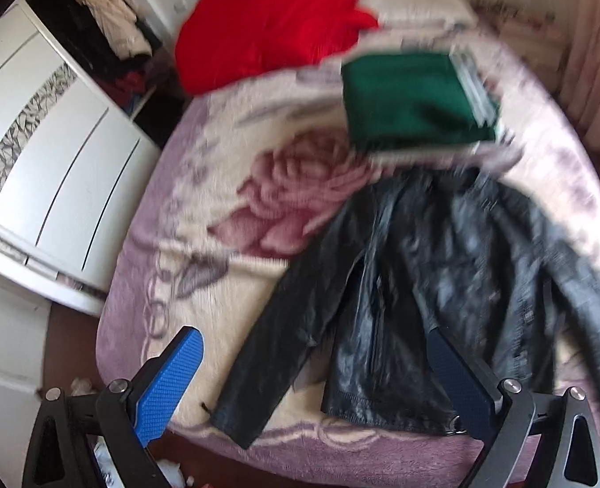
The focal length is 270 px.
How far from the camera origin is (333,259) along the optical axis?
51.5 cm

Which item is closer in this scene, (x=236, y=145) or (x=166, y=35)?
(x=236, y=145)

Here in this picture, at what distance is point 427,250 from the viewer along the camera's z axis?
49.4 centimetres

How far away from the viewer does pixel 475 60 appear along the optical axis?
72.8cm

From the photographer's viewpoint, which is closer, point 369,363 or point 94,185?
point 369,363

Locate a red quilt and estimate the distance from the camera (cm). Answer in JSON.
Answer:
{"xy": [277, 18], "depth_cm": 86.0}

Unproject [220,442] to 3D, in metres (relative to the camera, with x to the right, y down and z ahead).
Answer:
(-0.171, 0.412, 0.440)

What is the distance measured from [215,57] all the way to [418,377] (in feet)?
4.482

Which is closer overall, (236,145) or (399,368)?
(399,368)

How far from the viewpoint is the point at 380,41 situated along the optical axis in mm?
900

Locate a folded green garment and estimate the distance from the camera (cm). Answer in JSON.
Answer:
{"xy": [413, 98], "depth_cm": 46.4}

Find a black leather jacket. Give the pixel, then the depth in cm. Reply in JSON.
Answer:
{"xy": [435, 284], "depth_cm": 46.2}

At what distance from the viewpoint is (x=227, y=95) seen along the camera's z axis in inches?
37.13

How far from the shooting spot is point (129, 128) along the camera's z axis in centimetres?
128.8

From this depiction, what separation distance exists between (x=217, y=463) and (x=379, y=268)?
106.6 centimetres

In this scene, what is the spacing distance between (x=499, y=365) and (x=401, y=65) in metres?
0.650

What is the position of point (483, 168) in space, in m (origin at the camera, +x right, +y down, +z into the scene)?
(0.433, -0.180, 0.520)

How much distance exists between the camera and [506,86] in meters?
0.631

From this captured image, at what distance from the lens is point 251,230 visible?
0.631 m

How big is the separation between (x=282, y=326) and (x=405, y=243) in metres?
0.286
